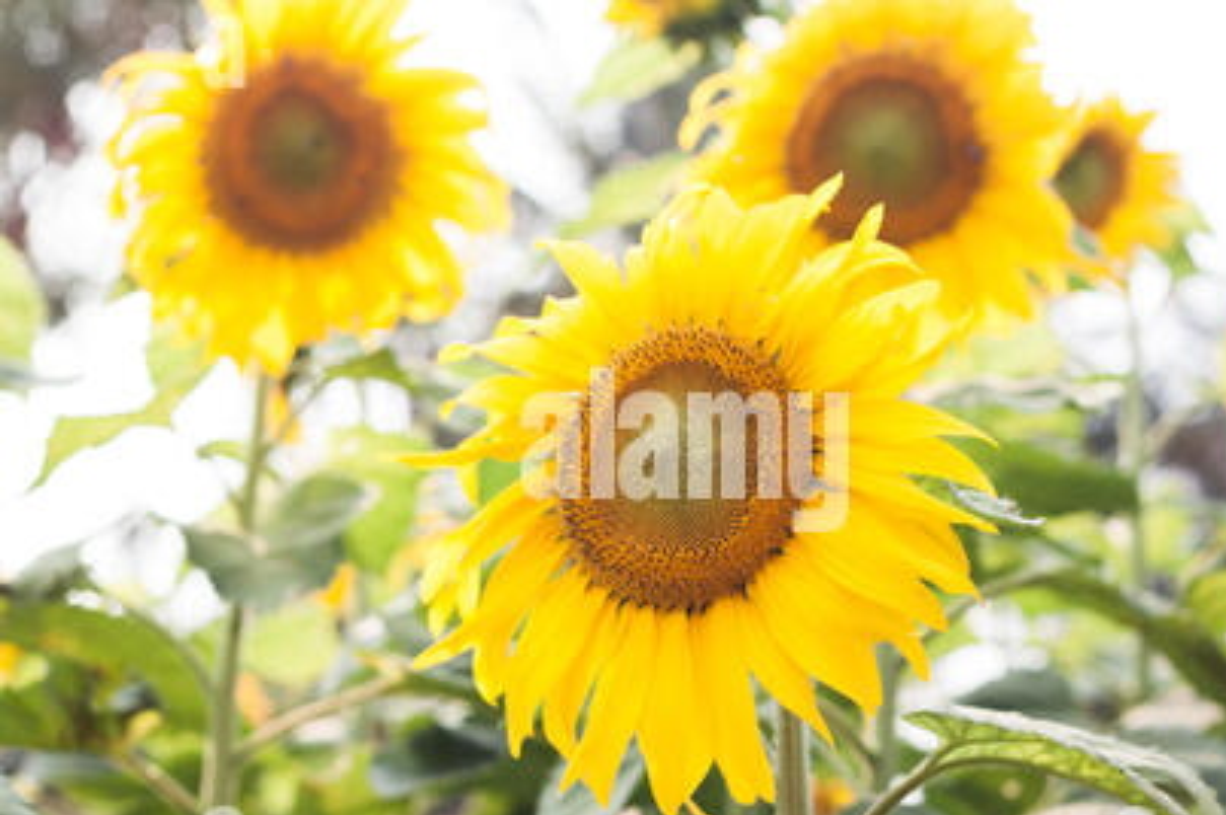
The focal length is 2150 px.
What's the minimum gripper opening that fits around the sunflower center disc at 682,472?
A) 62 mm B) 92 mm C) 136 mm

B

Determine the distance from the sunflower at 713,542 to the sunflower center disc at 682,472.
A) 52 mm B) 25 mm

B

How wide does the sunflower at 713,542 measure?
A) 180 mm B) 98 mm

A

